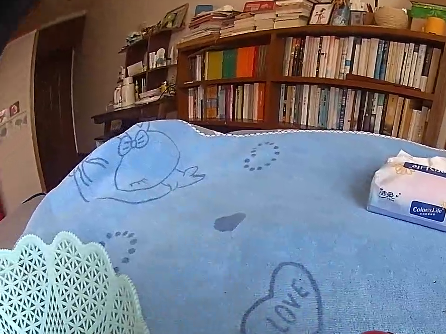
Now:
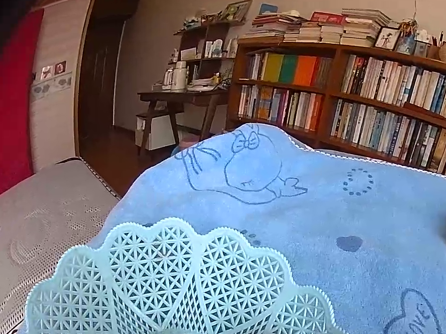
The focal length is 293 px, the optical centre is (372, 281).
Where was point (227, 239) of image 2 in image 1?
[69, 244]
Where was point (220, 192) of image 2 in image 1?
[105, 198]
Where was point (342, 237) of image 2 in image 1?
[223, 217]
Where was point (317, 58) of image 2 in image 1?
[255, 47]
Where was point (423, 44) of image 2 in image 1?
[358, 13]
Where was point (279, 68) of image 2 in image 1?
[220, 64]
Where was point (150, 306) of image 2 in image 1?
[27, 323]
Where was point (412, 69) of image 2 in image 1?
[350, 40]
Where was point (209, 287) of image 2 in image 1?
[64, 296]
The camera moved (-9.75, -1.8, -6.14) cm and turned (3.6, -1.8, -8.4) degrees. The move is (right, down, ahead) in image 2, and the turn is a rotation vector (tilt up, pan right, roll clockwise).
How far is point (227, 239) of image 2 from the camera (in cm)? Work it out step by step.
In image 1: (69, 244)
Lens distortion: too large to triangulate
Estimated depth: about 18.5 cm
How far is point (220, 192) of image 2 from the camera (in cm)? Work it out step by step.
In image 1: (105, 198)
Lens distortion: too large to triangulate
Estimated depth: about 28.9 cm
